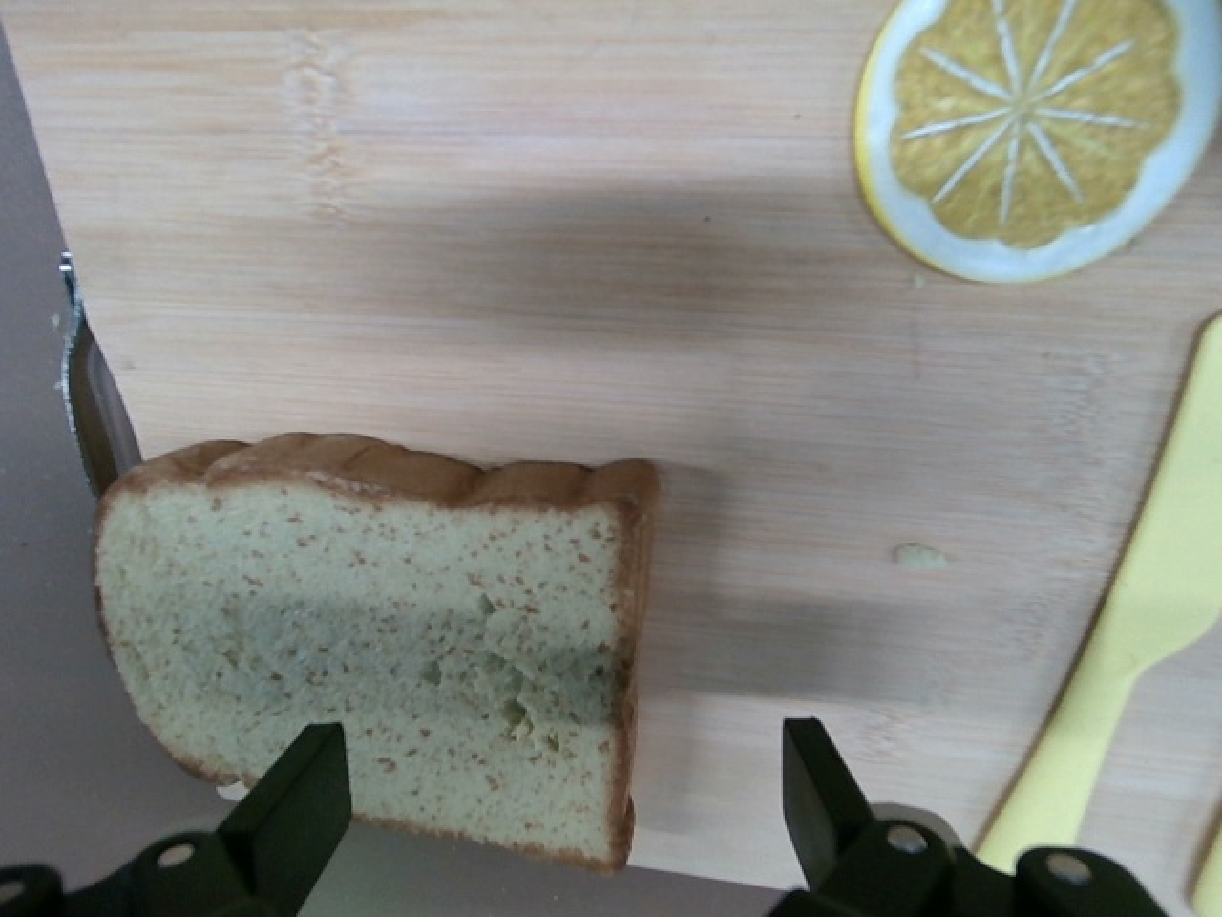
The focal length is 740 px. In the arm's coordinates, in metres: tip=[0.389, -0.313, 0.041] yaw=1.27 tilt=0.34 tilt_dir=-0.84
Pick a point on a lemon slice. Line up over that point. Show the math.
Lemon slice: at (1033, 128)
Going straight down, the gripper lands at: (580, 686)
Gap right in the picture ≈ 0.082 m
Gap up in the picture ≈ 0.121 m
Picture right, in the arm's axes = (cos(yaw), sin(yaw)) = (cos(1.27), sin(1.27)) = (0.296, 0.955)
Picture up, in the arm's axes = (-sin(yaw), cos(yaw)) = (-0.955, 0.296)
Move = gap right · picture right + gap up · picture up = 0.082 · (0.296, 0.955) + 0.121 · (-0.955, 0.296) = (-0.091, 0.114) m
Target = tip + move = (0.389, -0.313) + (-0.091, 0.114) = (0.298, -0.199) m
Length of the move = √((-0.091)² + 0.114²) = 0.146 m
Lined up before the move (within 0.02 m)? 0.146 ≥ 0.02, so no
